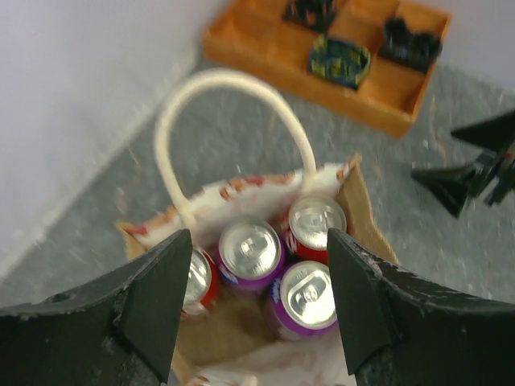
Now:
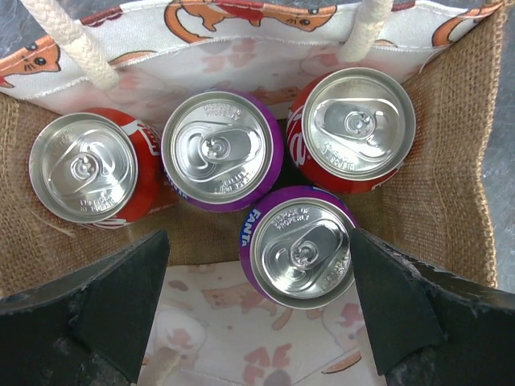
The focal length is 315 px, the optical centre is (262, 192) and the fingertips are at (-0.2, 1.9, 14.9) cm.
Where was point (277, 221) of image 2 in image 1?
[291, 280]
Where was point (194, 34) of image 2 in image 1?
[231, 197]
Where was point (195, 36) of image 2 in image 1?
[231, 197]
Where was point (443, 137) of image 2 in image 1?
[357, 216]
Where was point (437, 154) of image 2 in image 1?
[358, 225]
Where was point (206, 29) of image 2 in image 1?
[237, 193]
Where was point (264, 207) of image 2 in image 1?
[281, 275]
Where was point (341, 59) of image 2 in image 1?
[300, 195]
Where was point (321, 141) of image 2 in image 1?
[302, 234]
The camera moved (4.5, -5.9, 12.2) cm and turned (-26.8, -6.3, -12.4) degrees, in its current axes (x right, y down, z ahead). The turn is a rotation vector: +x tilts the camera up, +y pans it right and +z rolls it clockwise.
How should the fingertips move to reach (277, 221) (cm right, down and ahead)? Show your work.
In image 1: (291, 280)
Lens distortion: small
Corrected for the turn = (291, 280) rotated by (26.8, 6.3, 12.4) degrees = (322, 139)
Disparity in y = 139 - 221 = -82 px
Pixels from centre = 139 - 192 = -53 px
Depth = (focal length * move down - pixels from centre * move ahead) / disparity = (315 * (-5.9) - (-53) * 12.2) / (-82) = (-1858.5 - (-646.6)) / (-82) = -1211.9 / (-82) = 14.8 cm
Right of the camera = (x - centre x) * depth / focal length = (277 - 262) * 14.8 / 315 = 0.7 cm
Down from the camera = (y - centre y) * depth / focal length = (221 - 192) * 14.8 / 315 = 1.4 cm
Offset = (right, down, depth) - fingertips = (0.7, 1.4, 14.8) - (-0.2, 1.9, 14.9) = (0.9, -0.5, -0.1) cm
Would the fingertips close on that exact spot? yes
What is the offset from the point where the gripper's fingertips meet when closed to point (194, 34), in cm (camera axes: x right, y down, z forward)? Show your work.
In image 1: (231, 197)
Lens distortion: small
Corrected for the turn = (231, 197) rotated by (26.8, 6.3, 12.4) degrees = (282, 37)
Disparity in x = 282 - 194 = 88 px
Pixels from centre = 282 - 262 = 20 px
Depth = (focal length * move right - pixels from centre * move ahead) / disparity = (315 * 4.5 - 20 * 12.2) / 88 = (1417.5 - 244) / 88 = 1173.5 / 88 = 13.3 cm
Right of the camera = (x - centre x) * depth / focal length = (194 - 262) * 13.3 / 315 = -2.9 cm
Down from the camera = (y - centre y) * depth / focal length = (34 - 192) * 13.3 / 315 = -6.7 cm
Offset = (right, down, depth) - fingertips = (-2.9, -6.7, 13.3) - (-0.2, 1.9, 14.9) = (-2.7, -8.6, -1.6) cm
Would the fingertips close on that exact spot? no
